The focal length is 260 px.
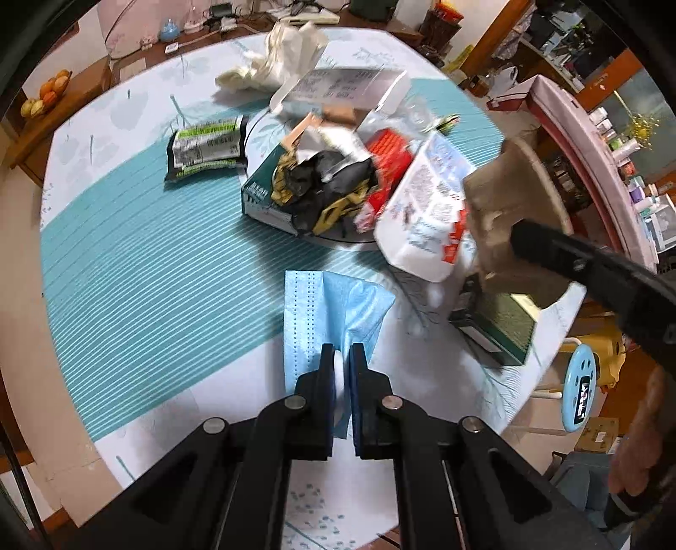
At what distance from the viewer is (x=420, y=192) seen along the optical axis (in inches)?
8.16

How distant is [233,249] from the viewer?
18.1 centimetres

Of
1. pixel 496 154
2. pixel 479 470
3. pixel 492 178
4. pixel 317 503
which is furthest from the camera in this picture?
pixel 496 154

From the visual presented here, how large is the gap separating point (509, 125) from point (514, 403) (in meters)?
2.39

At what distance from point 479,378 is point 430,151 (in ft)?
0.73

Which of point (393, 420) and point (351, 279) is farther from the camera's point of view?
point (351, 279)

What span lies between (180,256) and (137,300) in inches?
1.95

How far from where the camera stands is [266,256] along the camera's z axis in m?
0.19

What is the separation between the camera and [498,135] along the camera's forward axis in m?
0.31

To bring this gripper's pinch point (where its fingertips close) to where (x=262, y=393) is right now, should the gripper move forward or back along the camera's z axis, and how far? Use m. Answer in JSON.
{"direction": "forward", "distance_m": 0.033}

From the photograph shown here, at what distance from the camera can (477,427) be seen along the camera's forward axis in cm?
6.2

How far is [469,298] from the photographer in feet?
0.62

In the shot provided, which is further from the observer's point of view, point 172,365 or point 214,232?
point 214,232

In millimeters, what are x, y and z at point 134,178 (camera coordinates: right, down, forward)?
(-188, -100, 172)

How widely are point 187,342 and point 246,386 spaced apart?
52 millimetres

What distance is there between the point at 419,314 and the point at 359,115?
0.17 m

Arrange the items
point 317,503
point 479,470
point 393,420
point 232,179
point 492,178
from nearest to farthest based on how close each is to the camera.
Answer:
point 479,470 → point 393,420 → point 492,178 → point 317,503 → point 232,179

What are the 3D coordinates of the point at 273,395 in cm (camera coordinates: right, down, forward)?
(-4.4, 7.5, 16.5)

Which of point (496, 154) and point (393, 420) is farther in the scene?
point (496, 154)

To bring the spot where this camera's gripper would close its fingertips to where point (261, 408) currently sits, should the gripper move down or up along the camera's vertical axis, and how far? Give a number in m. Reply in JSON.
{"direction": "down", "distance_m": 0.049}

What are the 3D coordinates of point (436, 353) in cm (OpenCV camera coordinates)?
(8.2, 5.5, 20.0)

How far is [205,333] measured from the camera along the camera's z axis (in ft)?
0.54

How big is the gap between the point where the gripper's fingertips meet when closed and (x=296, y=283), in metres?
0.04

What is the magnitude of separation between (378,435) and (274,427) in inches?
1.22

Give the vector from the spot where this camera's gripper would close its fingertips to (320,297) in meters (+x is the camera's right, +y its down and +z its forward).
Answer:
(-0.008, -0.029, 0.000)

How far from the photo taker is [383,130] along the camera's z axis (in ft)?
0.63

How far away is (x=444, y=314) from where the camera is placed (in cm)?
20.9
